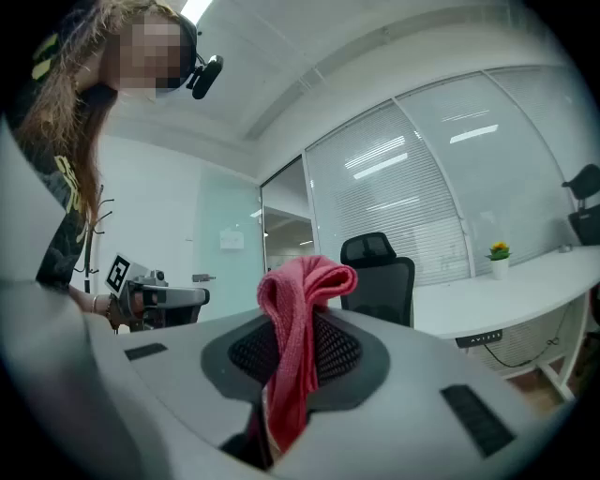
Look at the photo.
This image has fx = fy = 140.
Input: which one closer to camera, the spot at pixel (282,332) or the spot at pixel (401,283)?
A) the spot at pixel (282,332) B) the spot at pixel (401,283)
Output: A)
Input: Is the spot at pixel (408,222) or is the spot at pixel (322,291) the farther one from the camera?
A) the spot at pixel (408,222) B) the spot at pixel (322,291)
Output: A)
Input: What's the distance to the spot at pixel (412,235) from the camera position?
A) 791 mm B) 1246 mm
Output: A)
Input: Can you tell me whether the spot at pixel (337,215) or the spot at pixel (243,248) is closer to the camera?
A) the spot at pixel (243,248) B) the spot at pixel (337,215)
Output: B)
